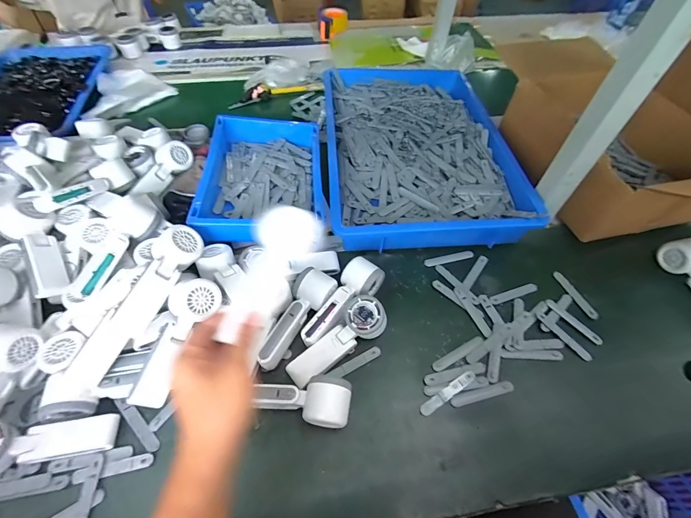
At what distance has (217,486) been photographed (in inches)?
10.77

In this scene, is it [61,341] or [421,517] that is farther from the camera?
[61,341]

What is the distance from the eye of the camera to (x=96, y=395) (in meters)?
0.431

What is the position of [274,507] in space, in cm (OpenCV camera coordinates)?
(-8.5, 29.9, 38.5)

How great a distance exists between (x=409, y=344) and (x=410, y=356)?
19mm

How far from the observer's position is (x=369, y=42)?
3.737 feet

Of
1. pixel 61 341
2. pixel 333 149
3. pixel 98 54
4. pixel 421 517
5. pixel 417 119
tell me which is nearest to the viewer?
pixel 421 517

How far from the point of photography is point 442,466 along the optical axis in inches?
16.35

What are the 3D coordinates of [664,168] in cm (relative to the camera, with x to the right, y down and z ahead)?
(85.4, -24.2, 85.9)

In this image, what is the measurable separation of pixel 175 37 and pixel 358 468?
1352mm

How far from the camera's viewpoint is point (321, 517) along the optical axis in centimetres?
38.1

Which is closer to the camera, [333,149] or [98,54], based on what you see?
[333,149]

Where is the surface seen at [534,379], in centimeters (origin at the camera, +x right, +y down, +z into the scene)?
(28.4, 18.1, 48.2)

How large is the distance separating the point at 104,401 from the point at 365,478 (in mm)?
371

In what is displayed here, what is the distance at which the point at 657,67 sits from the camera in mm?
378

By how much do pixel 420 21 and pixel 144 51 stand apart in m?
0.993

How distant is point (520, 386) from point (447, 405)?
0.118 metres

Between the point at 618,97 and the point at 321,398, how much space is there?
0.546 meters

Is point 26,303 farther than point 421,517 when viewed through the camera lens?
Yes

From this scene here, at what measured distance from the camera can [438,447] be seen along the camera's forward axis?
1.400 ft

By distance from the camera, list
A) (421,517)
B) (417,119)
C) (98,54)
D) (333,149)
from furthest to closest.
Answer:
(98,54)
(417,119)
(333,149)
(421,517)

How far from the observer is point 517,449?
43.2cm

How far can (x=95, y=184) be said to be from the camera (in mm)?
549
